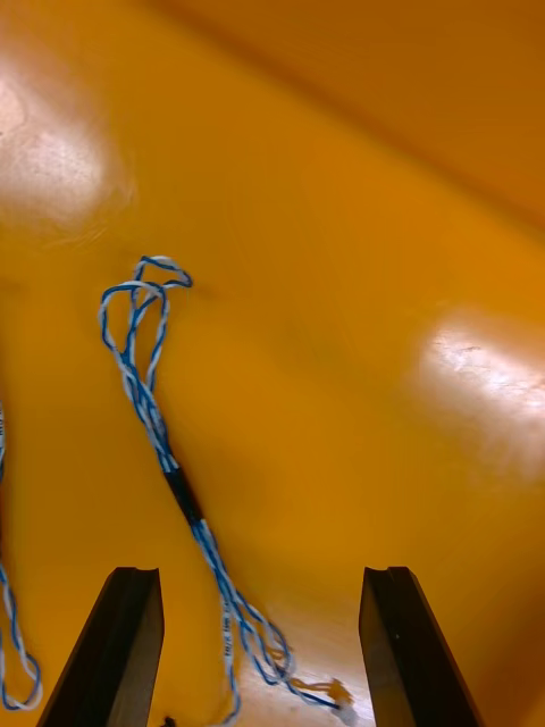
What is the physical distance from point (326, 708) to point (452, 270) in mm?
156

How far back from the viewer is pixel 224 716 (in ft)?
0.508

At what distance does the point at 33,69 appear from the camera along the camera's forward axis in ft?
0.394

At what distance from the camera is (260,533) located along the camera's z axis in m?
0.145

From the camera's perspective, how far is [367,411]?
0.462ft

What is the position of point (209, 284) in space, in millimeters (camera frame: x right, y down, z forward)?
(-16, -23, 132)

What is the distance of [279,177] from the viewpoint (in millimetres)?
128

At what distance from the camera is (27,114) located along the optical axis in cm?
12.2

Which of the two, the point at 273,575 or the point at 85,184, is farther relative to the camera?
the point at 273,575

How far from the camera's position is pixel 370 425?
0.142 m

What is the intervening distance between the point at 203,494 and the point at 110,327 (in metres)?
0.059

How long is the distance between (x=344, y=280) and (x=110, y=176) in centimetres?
7.3

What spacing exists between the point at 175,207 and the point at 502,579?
163 mm

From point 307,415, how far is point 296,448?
0.036ft

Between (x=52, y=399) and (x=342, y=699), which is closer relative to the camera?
(x=52, y=399)

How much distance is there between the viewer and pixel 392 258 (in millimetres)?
134

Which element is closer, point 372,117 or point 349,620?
point 372,117

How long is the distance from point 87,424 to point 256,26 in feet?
0.394

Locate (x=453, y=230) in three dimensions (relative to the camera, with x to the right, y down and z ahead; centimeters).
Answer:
(5.7, -4.0, 13.4)

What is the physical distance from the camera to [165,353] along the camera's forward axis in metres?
0.134

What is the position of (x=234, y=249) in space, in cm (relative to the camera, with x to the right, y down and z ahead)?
(-0.8, -3.3, 13.1)
